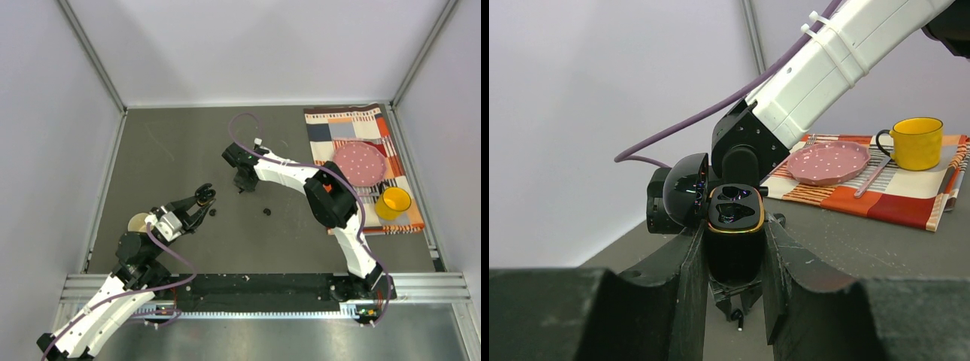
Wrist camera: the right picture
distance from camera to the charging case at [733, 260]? 117 mm
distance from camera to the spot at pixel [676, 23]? 770 mm
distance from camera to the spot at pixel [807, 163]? 751 mm
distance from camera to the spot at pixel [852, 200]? 576 mm
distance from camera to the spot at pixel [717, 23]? 861 mm
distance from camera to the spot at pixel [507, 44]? 540 mm
